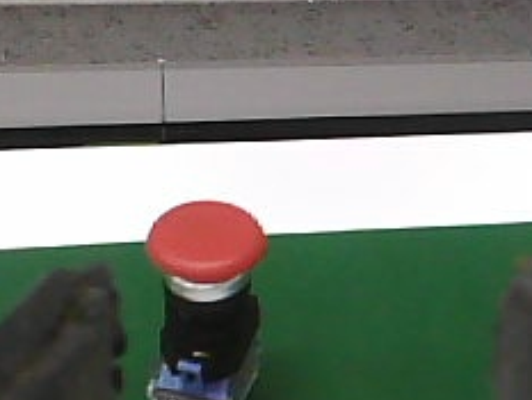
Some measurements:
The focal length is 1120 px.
Input: how wide the red button is?
1. 0.057 metres 2. 0.039 metres 3. 0.026 metres
Output: 2
Input: Checking: how far is the red button from my camera right now?
1. 0.604 metres 2. 0.364 metres
Output: 2
